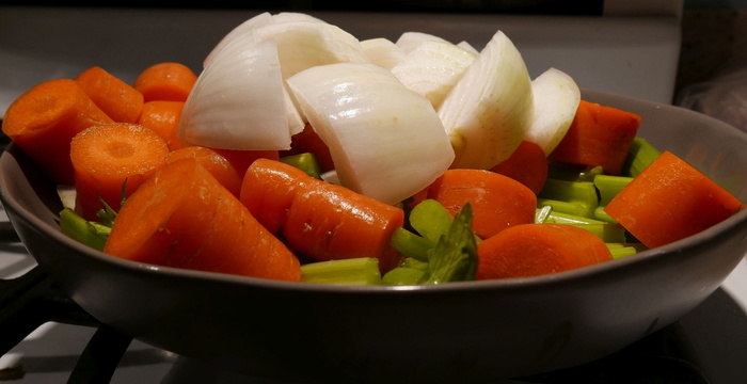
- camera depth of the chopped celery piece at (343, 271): 0.35 meters
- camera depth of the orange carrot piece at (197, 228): 0.33 meters
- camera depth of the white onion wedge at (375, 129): 0.38 meters
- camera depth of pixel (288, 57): 0.43 meters
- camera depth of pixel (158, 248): 0.33 meters
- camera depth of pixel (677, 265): 0.32 meters
